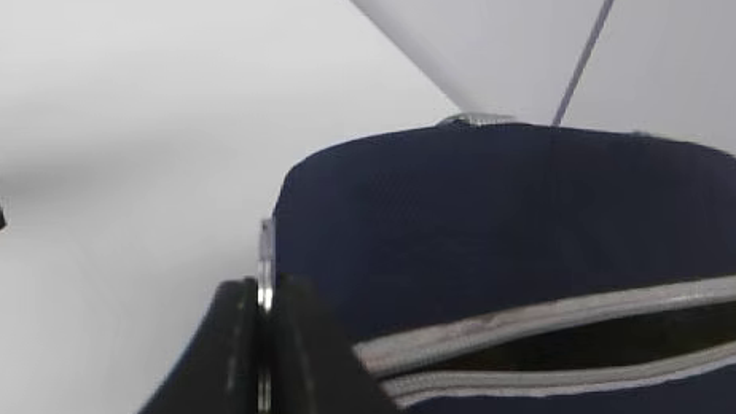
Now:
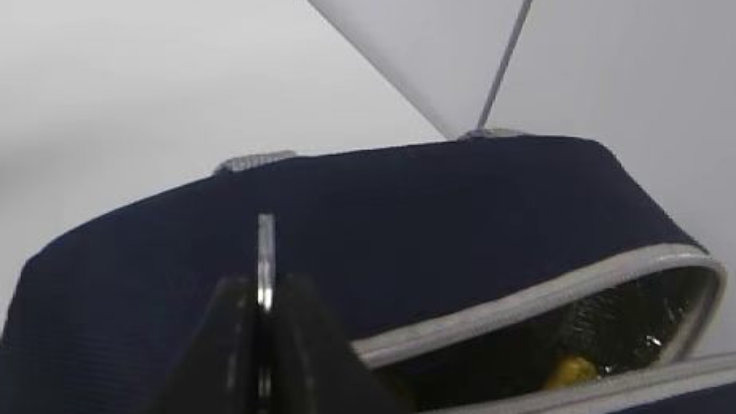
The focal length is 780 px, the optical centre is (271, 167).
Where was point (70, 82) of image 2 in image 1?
[153, 91]
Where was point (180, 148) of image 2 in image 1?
[259, 154]
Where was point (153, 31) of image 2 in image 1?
[229, 45]
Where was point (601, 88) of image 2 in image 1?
[679, 94]
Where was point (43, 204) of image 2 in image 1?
[132, 204]
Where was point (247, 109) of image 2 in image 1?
[321, 118]
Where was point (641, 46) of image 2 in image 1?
[721, 53]
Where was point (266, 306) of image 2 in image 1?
on the gripper
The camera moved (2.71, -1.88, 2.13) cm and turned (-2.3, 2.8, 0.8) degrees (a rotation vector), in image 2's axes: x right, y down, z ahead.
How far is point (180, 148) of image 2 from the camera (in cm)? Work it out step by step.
Same point in image 1: (259, 154)
Lens distortion: small
Without the rotation = (259, 154) rotated by (2.3, -2.8, -0.8) degrees = (220, 123)
Disparity in x = 220 - 180 = 40 px
Pixels from centre = 220 - 271 = -51 px
Depth = (focal length * move right - pixels from centre * move ahead) / disparity = (780 * 2.71 - (-51) * 2.13) / 40 = (2113.8 - (-108.63)) / 40 = 2222.43 / 40 = 55.6 cm
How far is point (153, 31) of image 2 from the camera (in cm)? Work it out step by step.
Same point in image 1: (229, 45)
Lens distortion: small
Without the rotation = (229, 45) rotated by (2.3, -2.8, -0.8) degrees = (188, 13)
Disparity in x = 188 - 153 = 35 px
Pixels from centre = 188 - 271 = -83 px
Depth = (focal length * move right - pixels from centre * move ahead) / disparity = (780 * 2.71 - (-83) * 2.13) / 35 = (2113.8 - (-176.79)) / 35 = 2290.59 / 35 = 65.4 cm
